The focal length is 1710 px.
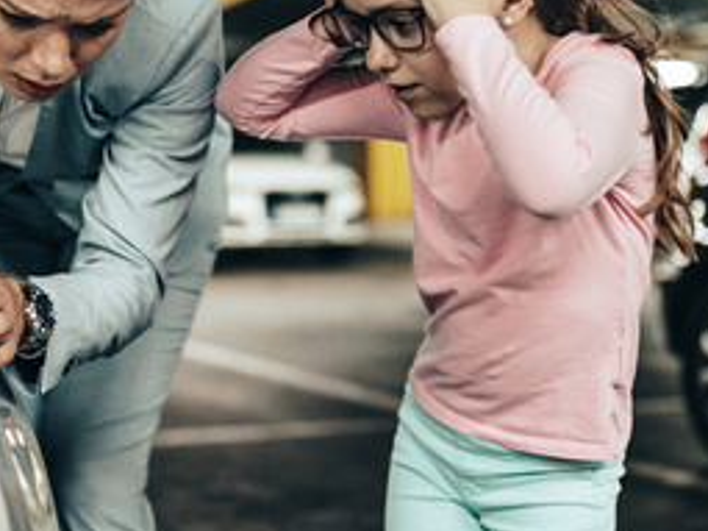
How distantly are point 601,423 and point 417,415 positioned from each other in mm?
230

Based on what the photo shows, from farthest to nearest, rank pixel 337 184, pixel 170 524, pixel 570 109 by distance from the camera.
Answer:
pixel 337 184
pixel 170 524
pixel 570 109

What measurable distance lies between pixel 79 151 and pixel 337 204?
1304 cm

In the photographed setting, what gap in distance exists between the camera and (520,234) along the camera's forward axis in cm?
185

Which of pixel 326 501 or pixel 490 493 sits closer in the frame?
pixel 490 493

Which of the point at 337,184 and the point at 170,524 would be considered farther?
the point at 337,184

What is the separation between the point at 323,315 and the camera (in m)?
10.8

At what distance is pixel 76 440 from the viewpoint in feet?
7.35

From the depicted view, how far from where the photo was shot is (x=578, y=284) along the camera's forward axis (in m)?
1.84

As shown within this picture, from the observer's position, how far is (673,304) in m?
5.65

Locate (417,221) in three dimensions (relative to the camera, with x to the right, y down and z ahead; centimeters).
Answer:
(7, -5, 194)

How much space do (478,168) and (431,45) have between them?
17 centimetres

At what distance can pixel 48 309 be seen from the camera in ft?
5.99

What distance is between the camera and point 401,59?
177 cm

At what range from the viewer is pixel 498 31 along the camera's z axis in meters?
1.64

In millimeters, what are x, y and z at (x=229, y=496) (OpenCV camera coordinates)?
(-376, 695, 5175)

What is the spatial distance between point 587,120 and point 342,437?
4.58m

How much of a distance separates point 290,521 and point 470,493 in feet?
9.86

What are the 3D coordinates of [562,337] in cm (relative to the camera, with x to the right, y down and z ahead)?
(22, 8, 184)

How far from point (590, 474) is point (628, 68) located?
44 centimetres

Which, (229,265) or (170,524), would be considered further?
(229,265)

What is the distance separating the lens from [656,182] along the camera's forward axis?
1.88 meters

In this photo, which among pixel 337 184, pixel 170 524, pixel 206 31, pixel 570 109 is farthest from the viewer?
pixel 337 184
